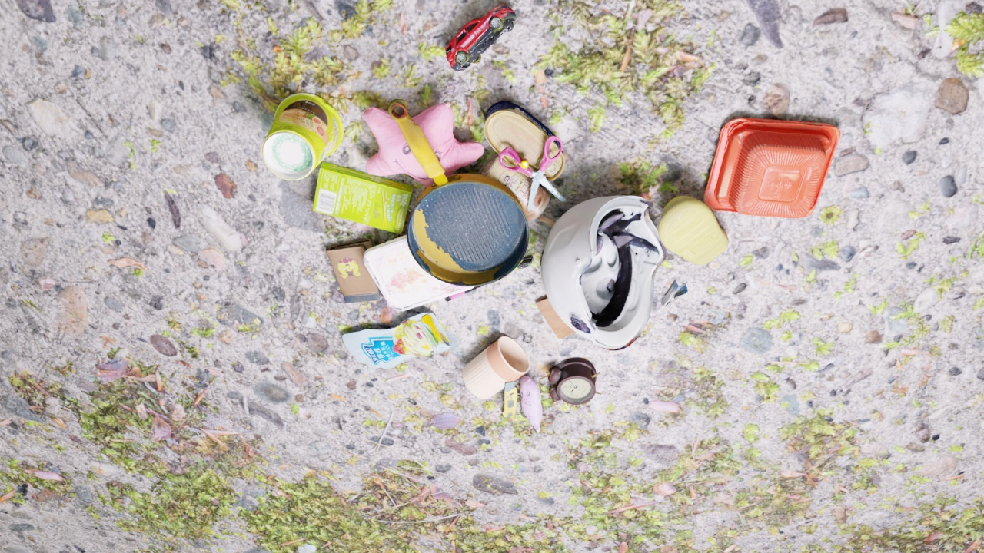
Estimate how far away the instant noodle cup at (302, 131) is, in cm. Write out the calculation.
Endpoints: (301, 93), (301, 179)
Real size: about 13.3 cm
Apparent size = 179 - 93 = 86 px
Focal length: about 710 px
Depth = focal length * real size / apparent size = 710 * 13.3 / 86 = 109.8 cm
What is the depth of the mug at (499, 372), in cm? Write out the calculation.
Endpoints: (469, 391), (522, 348)
Real size: about 13.3 cm
Apparent size = sqrt((522 - 469)^2 + (391 - 348)^2) = 68 px
Depth = focal length * real size / apparent size = 710 * 13.3 / 68 = 138.9 cm
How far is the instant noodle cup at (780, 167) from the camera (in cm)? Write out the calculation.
Endpoints: (711, 166), (829, 166)
Real size: about 18.7 cm
Apparent size = 829 - 711 = 118 px
Depth = focal length * real size / apparent size = 710 * 18.7 / 118 = 112.5 cm
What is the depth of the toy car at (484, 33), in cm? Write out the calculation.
Endpoints: (450, 65), (510, 7)
Real size: about 12.2 cm
Apparent size = sqrt((510 - 450)^2 + (65 - 7)^2) = 83 px
Depth = focal length * real size / apparent size = 710 * 12.2 / 83 = 104.4 cm
